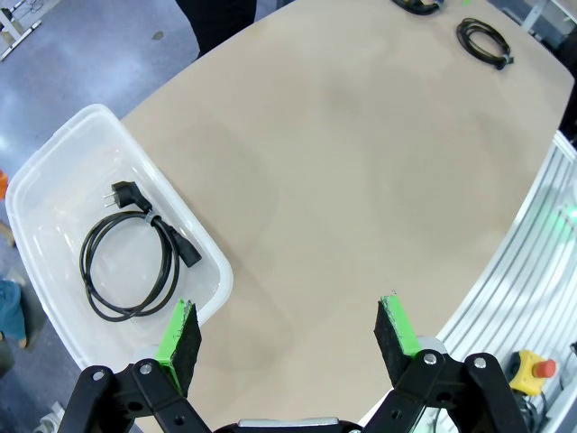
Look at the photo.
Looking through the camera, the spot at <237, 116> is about 0.499 m away.
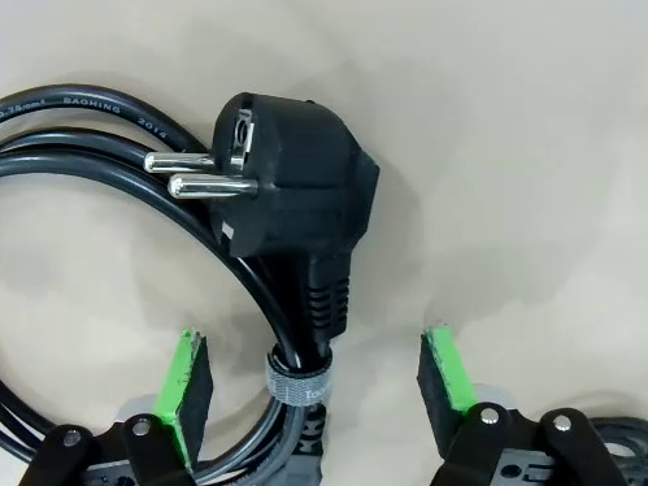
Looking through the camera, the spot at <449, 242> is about 0.139 m away.
